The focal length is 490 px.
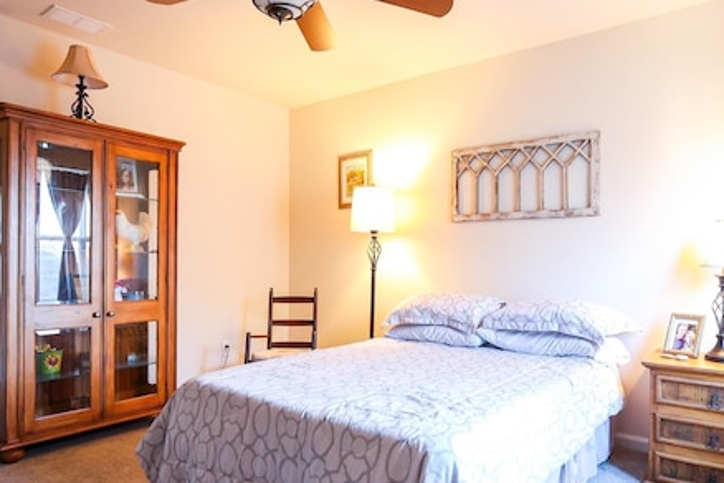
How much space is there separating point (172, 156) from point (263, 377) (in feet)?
6.73

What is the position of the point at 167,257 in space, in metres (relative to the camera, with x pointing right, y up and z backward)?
(-1.31, -0.12, -3.54)

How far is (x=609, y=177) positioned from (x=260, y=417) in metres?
2.42

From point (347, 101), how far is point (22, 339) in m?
2.90

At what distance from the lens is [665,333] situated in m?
2.68

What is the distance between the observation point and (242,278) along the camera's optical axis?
443 cm

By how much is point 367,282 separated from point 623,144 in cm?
220

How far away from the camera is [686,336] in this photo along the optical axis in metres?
2.48

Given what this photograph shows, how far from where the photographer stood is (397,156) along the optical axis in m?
4.01

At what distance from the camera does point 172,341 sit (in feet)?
11.6

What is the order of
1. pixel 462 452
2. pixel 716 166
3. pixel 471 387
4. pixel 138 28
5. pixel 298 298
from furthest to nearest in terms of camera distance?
1. pixel 298 298
2. pixel 138 28
3. pixel 716 166
4. pixel 471 387
5. pixel 462 452

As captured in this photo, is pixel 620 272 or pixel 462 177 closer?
pixel 620 272

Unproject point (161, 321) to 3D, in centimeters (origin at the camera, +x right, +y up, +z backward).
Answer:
(-136, -56, -350)

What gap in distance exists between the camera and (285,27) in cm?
317

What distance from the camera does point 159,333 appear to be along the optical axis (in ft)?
11.4

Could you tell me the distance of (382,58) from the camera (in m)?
3.61

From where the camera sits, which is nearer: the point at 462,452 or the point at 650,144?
the point at 462,452

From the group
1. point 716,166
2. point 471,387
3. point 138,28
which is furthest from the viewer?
point 138,28

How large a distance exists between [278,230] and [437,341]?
7.35 feet

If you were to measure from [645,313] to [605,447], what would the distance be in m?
0.81

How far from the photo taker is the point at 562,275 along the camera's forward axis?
10.1 ft

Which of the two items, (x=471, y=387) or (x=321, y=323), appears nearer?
(x=471, y=387)

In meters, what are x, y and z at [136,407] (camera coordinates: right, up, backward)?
(-1.47, -1.10, -3.34)
